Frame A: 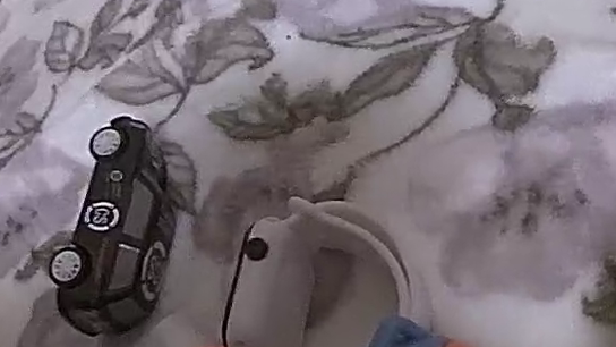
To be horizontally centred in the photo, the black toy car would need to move right.
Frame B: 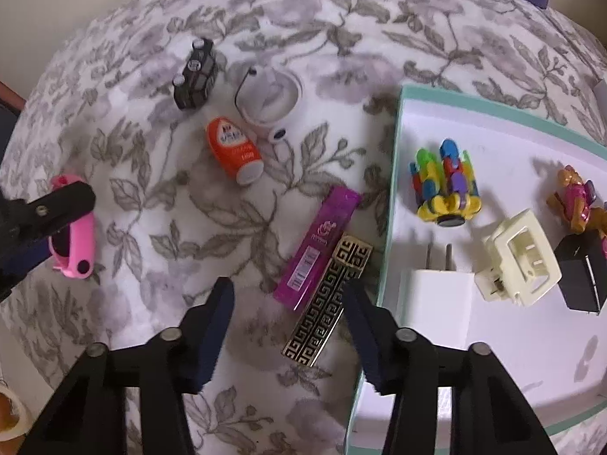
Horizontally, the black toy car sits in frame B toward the left.
